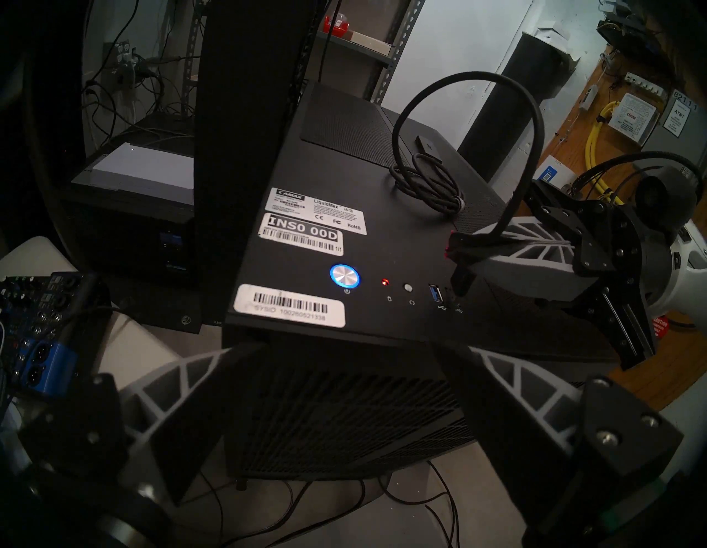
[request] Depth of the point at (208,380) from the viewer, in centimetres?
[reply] 7.3
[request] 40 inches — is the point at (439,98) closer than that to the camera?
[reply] no
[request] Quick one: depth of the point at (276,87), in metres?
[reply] 0.367
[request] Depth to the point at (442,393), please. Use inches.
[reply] 7.1
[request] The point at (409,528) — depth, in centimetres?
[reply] 54.7
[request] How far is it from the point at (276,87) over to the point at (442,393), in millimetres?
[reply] 440
